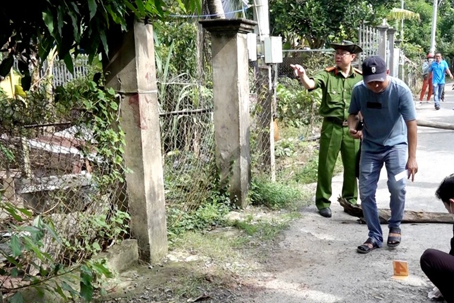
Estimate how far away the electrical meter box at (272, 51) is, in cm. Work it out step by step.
Opposite edges: (272, 36), (273, 63)
Physical span across the line of sight ≈ 35.5 cm
Span in the image = sqrt((273 - 272)^2 + (63 - 36)^2) = 27 px
Focal length ≈ 540 px
Distance = focal length * physical span / span in the image = 540 * 35.5 / 27 = 710.0 cm
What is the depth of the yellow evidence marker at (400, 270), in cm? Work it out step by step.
Opposite edges: (400, 260), (400, 278)
Physical span across the line of sight ≈ 15.3 cm
Span in the image = 278 - 260 = 18 px
Distance = focal length * physical span / span in the image = 540 * 15.3 / 18 = 459.0 cm
